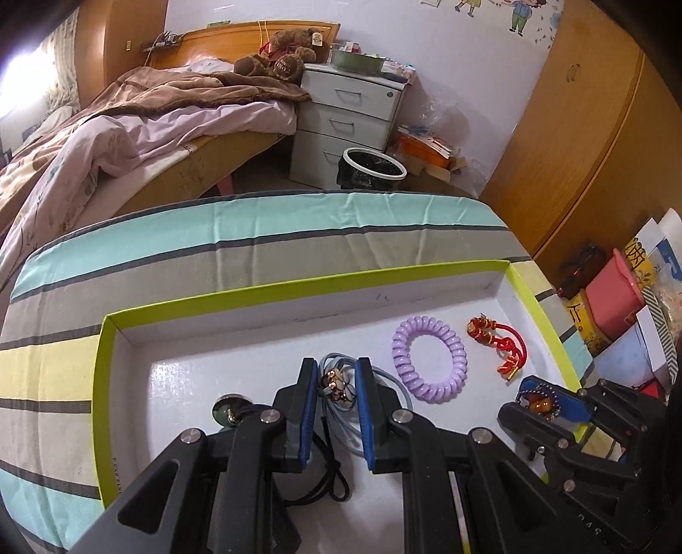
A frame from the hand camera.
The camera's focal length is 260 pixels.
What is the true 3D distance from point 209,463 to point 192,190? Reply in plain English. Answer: I get 29.1 inches.
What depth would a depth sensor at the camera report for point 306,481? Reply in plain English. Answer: Roughly 3.9 inches.
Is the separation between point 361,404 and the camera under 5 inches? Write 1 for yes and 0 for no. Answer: 1
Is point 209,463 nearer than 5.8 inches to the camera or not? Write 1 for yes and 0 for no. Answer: 1
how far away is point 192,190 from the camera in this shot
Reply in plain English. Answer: The depth is 23.6 inches.
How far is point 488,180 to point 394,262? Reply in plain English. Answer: Best guess: 59.2 inches.
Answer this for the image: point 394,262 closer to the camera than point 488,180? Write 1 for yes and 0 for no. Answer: 1
